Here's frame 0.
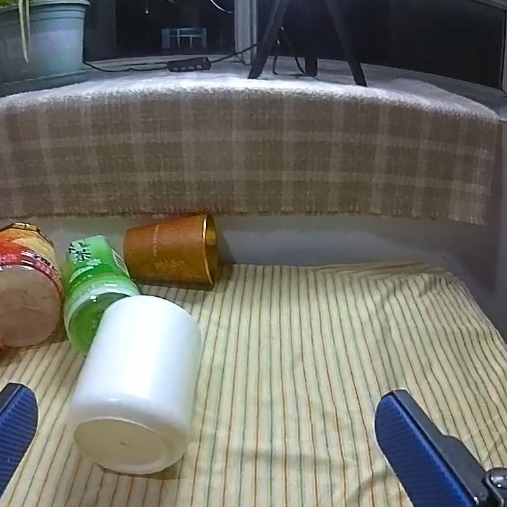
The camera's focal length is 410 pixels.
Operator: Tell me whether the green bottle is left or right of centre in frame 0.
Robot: Left.
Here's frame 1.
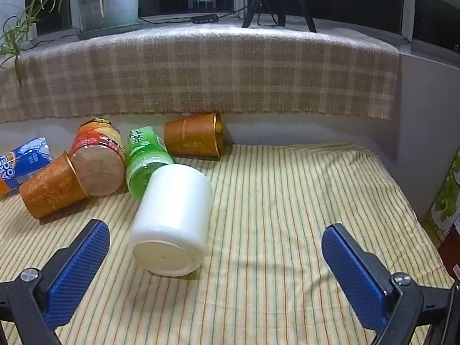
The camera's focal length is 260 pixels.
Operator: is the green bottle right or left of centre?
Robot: Left.
